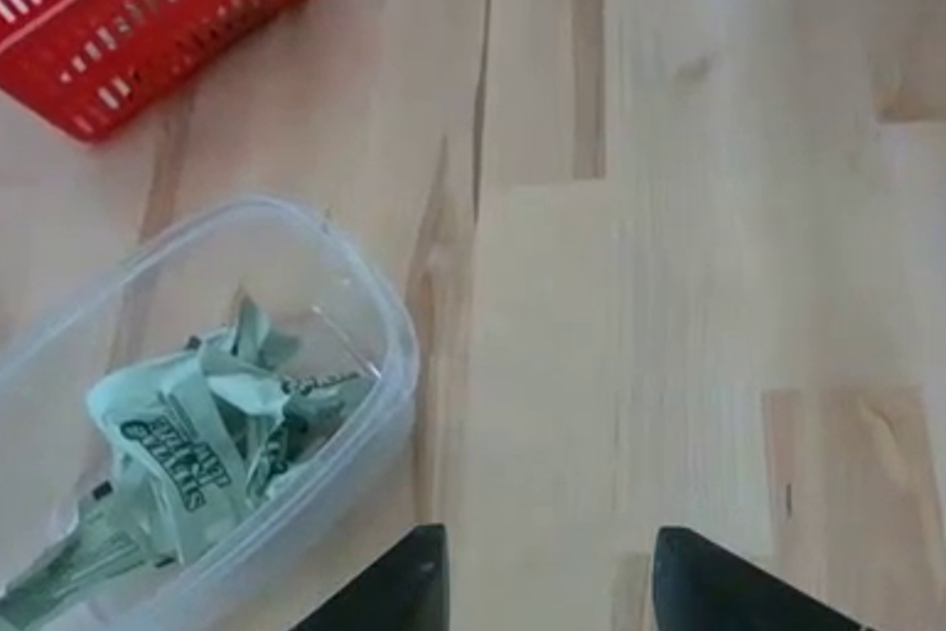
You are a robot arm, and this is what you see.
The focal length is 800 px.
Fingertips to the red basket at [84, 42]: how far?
282 millimeters from the fingertips.
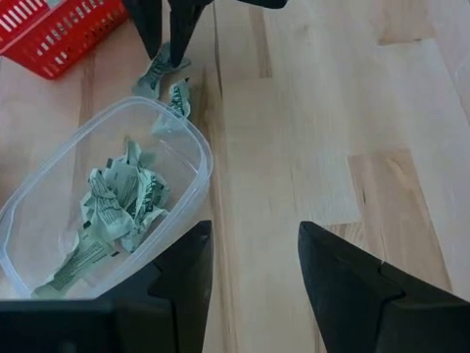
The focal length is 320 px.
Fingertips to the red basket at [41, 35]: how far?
266 millimeters from the fingertips.
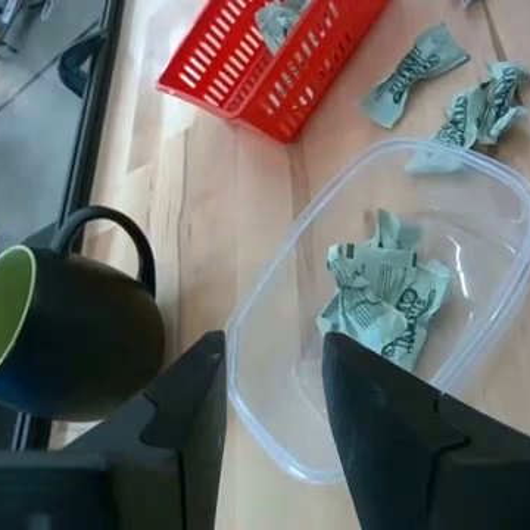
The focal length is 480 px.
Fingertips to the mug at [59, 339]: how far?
177 millimeters from the fingertips.
